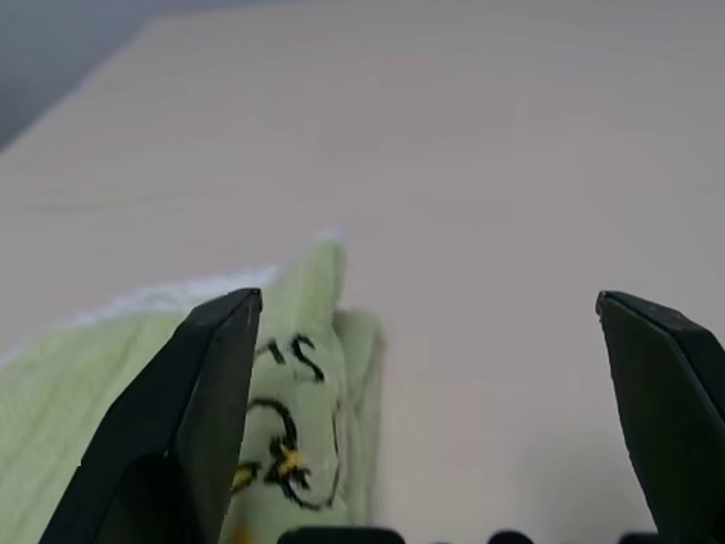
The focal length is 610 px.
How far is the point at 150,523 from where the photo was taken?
0.079 meters

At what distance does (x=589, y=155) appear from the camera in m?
0.381

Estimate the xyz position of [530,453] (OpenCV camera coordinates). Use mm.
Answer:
(56, 60, 200)

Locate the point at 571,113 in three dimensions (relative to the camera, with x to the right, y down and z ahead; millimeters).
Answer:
(156, -118, 441)

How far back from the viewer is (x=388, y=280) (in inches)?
11.65

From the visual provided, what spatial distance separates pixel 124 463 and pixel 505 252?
25.1cm

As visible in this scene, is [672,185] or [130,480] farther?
[672,185]

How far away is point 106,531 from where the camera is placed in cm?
6.8

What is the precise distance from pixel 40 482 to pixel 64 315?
0.112m

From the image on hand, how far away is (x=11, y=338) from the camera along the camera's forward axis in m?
0.303

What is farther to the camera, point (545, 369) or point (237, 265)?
point (237, 265)

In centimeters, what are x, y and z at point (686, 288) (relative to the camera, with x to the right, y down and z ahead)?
(14.1, 0.7, 25.8)

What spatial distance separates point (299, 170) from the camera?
0.426 metres

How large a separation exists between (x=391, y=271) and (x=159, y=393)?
8.78 inches

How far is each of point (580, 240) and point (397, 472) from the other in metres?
0.162

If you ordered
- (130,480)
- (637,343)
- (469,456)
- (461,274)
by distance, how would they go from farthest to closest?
(461,274), (469,456), (637,343), (130,480)

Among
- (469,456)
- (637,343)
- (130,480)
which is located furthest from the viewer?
(469,456)

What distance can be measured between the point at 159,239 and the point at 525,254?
8.56 inches

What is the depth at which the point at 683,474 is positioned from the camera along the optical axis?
86mm

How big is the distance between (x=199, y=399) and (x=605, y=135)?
38.5 cm

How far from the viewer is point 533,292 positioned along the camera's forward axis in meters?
0.271

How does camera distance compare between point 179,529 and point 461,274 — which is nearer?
point 179,529

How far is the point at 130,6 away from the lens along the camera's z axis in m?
0.895
